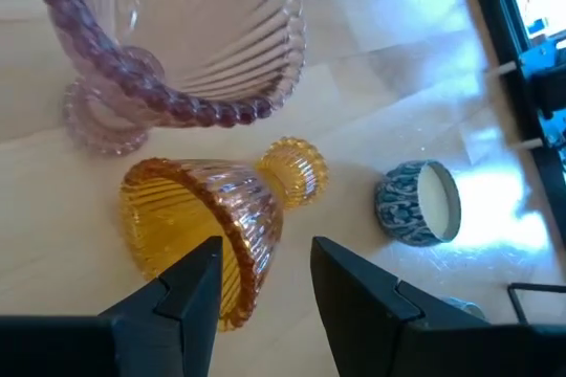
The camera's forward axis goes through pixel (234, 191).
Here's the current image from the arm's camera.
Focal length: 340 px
Query: What would the coordinates of the amber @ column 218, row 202 be in the camera's reference frame (x forward, y left, z up), in millimeters?
Result: 105, 5, -3
